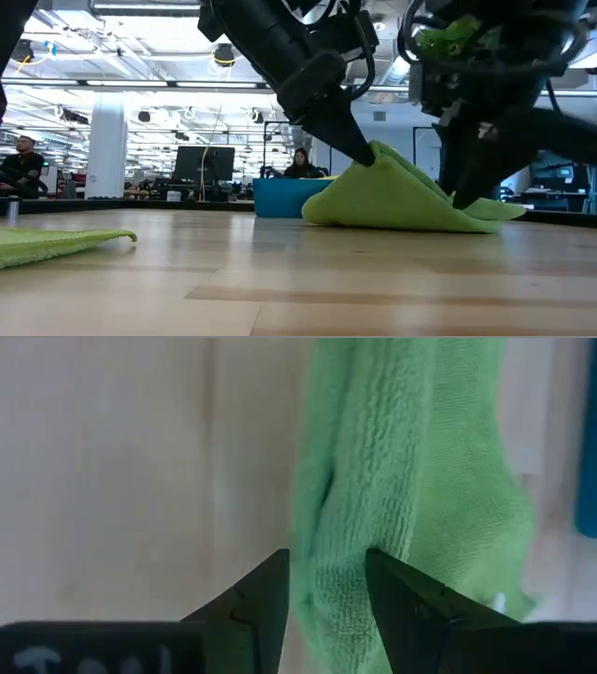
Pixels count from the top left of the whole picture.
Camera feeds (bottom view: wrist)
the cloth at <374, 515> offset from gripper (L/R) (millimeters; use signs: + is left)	-14
